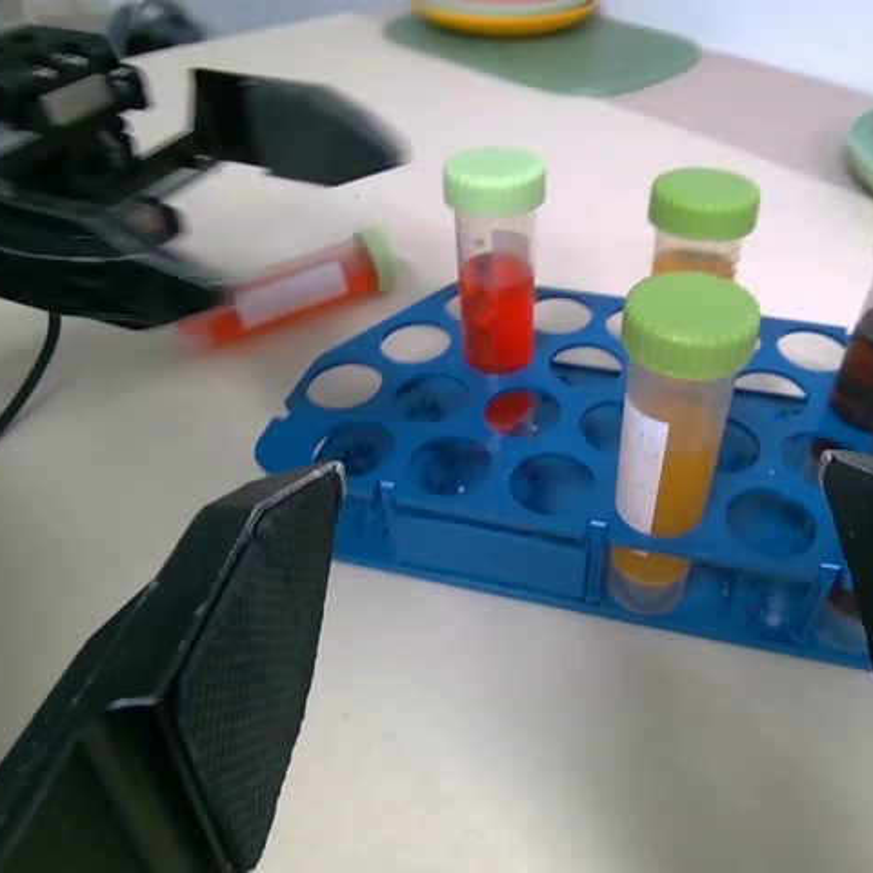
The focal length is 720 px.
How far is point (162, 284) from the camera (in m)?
0.147
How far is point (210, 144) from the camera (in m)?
0.222
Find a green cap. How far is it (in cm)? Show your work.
Pixel: (692, 322)
Opposite edges: (625, 319), (757, 332)
Size in pixels = √((757 - 625)² + (332 - 319)²) = 133 px
Actual size ≈ 3.1 cm
Depth = focal length · actual size / size in pixels = 720 · 3.1 / 133 = 16.8 cm
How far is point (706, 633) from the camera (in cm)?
23.6
